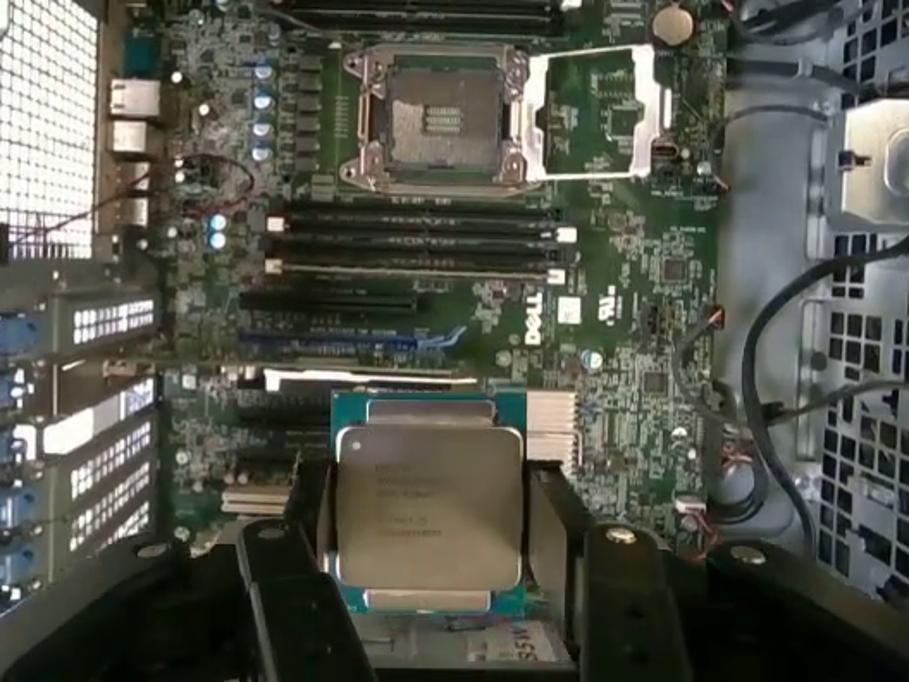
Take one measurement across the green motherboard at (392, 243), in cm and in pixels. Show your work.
Real span ≈ 28.6 cm
Edge pixels: (162, 243), (715, 243)
Apparent span = 715 - 162 = 553 px
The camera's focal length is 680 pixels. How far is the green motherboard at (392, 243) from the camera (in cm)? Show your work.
Depth = focal length · real span / apparent span = 680 · 28.6 / 553 = 35.2 cm
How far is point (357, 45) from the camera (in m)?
0.348
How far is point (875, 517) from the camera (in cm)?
31.5
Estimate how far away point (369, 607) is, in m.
0.157
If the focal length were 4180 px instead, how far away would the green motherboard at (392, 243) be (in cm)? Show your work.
Depth = focal length · real span / apparent span = 4180 · 28.6 / 553 = 216.2 cm
